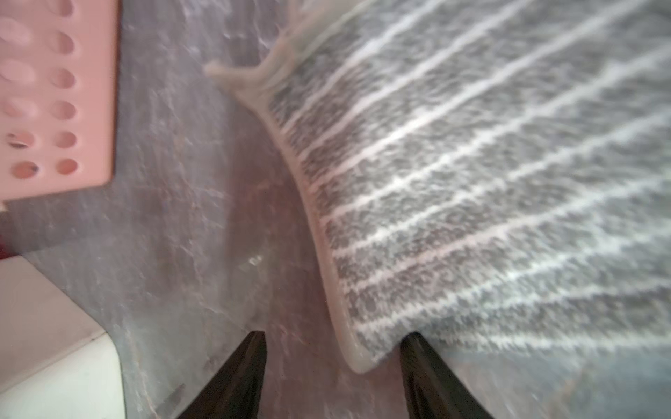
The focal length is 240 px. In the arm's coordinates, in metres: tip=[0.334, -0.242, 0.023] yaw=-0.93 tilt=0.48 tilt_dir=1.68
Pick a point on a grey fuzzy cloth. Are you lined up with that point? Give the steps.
Grey fuzzy cloth: at (469, 125)
Where the gripper would land: (345, 320)
Error right in the picture ~ 0.040 m
Error up in the picture ~ 0.077 m
Picture right, in the arm's axes = (cos(yaw), sin(yaw)) = (cos(-0.93), sin(-0.93)) = (0.598, -0.802)
Picture up, in the arm's axes = (-sin(yaw), cos(yaw)) = (0.802, 0.598)
Move = error right * picture right + error up * picture up = 0.040 * (0.598, -0.802) + 0.077 * (0.802, 0.598) = (0.086, 0.014) m
New position = tip + move = (0.334, -0.242) + (0.086, 0.014) = (0.420, -0.228) m
Distance to move = sqrt(0.086**2 + 0.014**2) = 0.087 m
Lined up (within 0.02 m)? 0.087 >= 0.02, so no
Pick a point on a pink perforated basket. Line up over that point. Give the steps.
Pink perforated basket: at (57, 35)
Where the gripper would land: (345, 320)
Error right in the picture ~ -0.129 m
Error up in the picture ~ 0.118 m
Picture right, in the arm's axes = (cos(yaw), sin(yaw)) = (cos(-0.93), sin(-0.93)) = (0.598, -0.802)
Picture up, in the arm's axes = (-sin(yaw), cos(yaw)) = (0.802, 0.598)
Move = error right * picture right + error up * picture up = -0.129 * (0.598, -0.802) + 0.118 * (0.802, 0.598) = (0.017, 0.174) m
New position = tip + move = (0.334, -0.242) + (0.017, 0.174) = (0.351, -0.068) m
Distance to move = sqrt(0.017**2 + 0.174**2) = 0.175 m
Lined up to begin with (within 0.02 m)? 0.175 >= 0.02, so no
